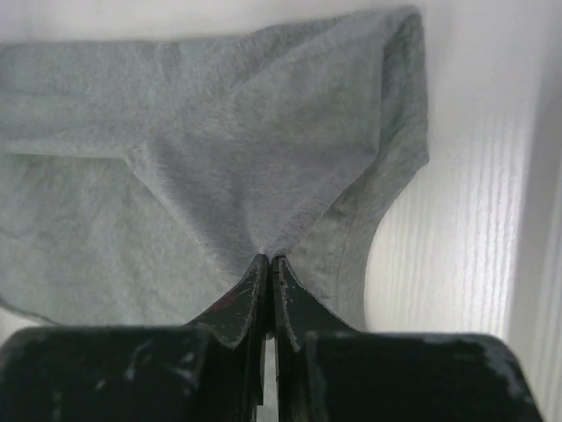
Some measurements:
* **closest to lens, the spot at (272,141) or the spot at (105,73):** the spot at (272,141)
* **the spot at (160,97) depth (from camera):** 290 millimetres
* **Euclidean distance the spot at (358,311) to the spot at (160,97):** 240 millimetres
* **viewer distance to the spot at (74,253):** 382 millimetres
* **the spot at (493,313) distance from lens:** 234 millimetres
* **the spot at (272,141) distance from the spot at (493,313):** 198 millimetres
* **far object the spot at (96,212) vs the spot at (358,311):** the spot at (96,212)
